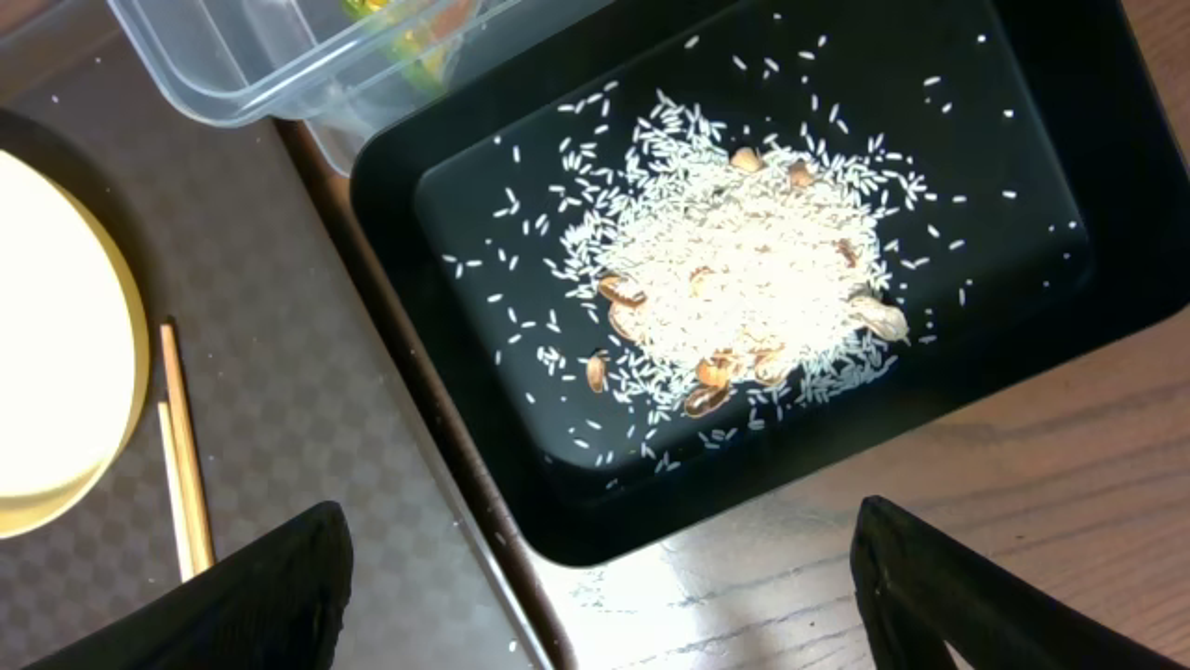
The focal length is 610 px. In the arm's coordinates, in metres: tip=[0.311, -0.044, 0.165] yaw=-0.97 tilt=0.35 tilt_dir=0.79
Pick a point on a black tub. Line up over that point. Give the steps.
Black tub: pixel (1038, 127)
Where the gripper would land: (618, 378)
Offset right in the image ≈ 0.169 m
Offset up in the image ≈ 0.107 m
Image right, in the arm's axes = (cos(yaw), sin(yaw)) = (cos(-0.97), sin(-0.97)) = (0.565, -0.825)
Image up, in the arm's axes = (-sin(yaw), cos(yaw)) = (0.825, 0.565)
Move = offset right × image right + offset up × image up = 0.169 × (0.565, -0.825) + 0.107 × (0.825, 0.565) = (0.184, -0.079) m
New position = tip + move = (0.311, -0.044) + (0.184, -0.079) = (0.495, -0.123) m
Distance to move = √(0.184² + (-0.079)²) = 0.200 m
Lined up before moving (within 0.02 m)? 0.200 ≥ 0.02, so no
